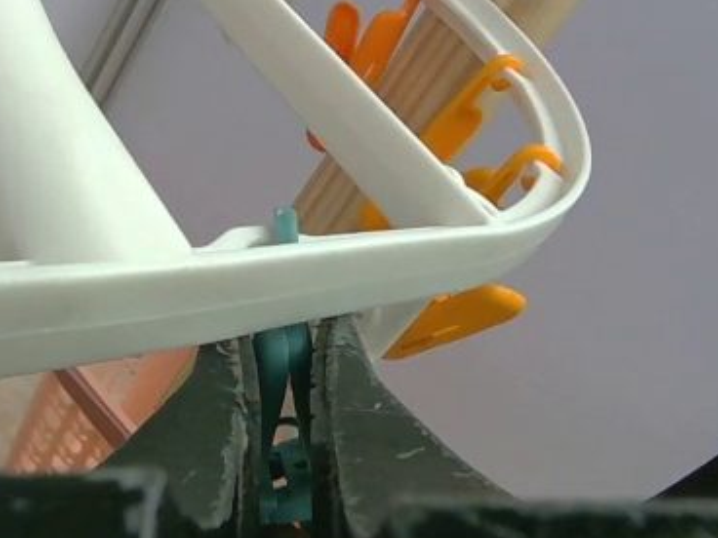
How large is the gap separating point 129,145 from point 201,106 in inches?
3.84

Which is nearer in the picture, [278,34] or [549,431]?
[278,34]

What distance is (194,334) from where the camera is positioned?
0.117 m

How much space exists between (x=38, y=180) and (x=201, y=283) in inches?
1.16

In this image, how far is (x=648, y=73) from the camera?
63.8 centimetres

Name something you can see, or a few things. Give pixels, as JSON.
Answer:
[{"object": "teal clip", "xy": [287, 369]}]

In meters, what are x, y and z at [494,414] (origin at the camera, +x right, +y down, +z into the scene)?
(0.115, 0.124, 0.747)

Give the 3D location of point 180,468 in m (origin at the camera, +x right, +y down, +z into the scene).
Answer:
(-0.017, 0.019, 0.080)

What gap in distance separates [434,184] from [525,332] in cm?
56.9

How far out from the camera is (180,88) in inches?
31.96

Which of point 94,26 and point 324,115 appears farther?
point 94,26

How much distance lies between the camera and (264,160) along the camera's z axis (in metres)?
0.790

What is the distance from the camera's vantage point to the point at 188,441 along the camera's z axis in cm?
8.7

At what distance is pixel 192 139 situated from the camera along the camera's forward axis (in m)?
0.817

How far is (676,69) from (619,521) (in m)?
0.653

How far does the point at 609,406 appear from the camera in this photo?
0.707 m

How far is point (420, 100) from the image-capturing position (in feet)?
0.896

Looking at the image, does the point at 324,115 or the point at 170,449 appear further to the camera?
the point at 324,115
